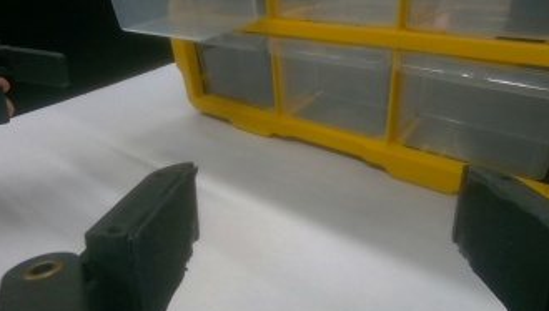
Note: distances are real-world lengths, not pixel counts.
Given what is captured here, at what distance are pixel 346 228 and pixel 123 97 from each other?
16.12 inches

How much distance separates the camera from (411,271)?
0.727 ft

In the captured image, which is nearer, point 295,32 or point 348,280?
point 348,280

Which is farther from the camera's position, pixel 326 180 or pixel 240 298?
pixel 326 180

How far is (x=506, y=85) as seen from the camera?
0.742ft

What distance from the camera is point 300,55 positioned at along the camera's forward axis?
12.41 inches

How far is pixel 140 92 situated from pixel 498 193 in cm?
54.2

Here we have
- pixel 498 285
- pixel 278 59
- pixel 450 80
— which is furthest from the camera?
pixel 278 59

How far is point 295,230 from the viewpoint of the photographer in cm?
26.5

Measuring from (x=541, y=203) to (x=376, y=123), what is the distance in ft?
0.811

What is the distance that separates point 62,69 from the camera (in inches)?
11.06

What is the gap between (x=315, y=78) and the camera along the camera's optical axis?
0.335m

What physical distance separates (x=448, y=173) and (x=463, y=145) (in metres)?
0.025

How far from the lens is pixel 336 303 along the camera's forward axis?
20.8 cm

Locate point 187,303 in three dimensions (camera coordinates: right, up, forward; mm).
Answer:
(-52, -89, 219)

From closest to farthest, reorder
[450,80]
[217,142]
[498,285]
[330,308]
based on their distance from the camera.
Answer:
[498,285]
[330,308]
[450,80]
[217,142]

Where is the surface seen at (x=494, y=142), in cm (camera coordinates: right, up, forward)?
(16.2, 1.0, 25.7)

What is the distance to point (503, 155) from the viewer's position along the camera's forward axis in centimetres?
25.7

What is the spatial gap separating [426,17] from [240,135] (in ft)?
0.728

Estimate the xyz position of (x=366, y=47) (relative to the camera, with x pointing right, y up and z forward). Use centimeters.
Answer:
(7.2, 8.5, 28.1)

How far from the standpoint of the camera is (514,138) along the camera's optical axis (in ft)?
0.812

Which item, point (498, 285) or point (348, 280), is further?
point (348, 280)

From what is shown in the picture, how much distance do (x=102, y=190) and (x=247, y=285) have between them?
0.182 m
